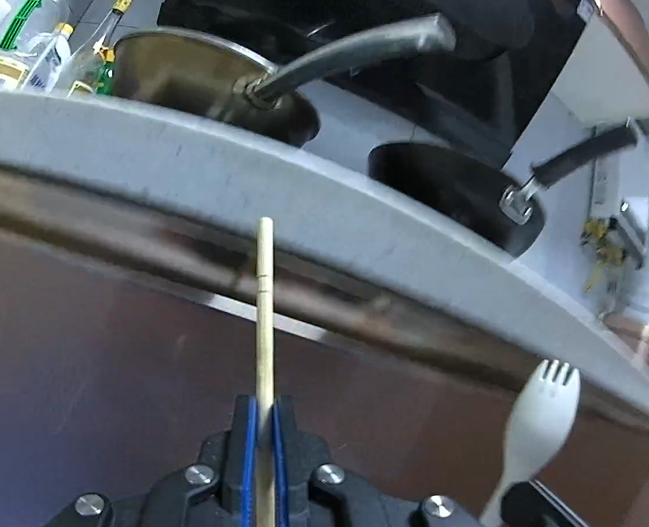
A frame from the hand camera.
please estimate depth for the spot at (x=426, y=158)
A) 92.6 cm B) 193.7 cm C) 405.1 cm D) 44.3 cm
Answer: D
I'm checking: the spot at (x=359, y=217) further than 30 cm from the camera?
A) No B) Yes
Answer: A
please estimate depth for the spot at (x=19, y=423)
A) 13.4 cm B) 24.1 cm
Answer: A
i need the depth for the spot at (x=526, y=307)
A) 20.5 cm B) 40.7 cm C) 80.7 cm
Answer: A
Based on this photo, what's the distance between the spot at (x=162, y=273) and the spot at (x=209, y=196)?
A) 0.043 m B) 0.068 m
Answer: A
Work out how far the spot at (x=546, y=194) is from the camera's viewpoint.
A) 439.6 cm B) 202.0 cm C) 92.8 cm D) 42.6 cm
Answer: C
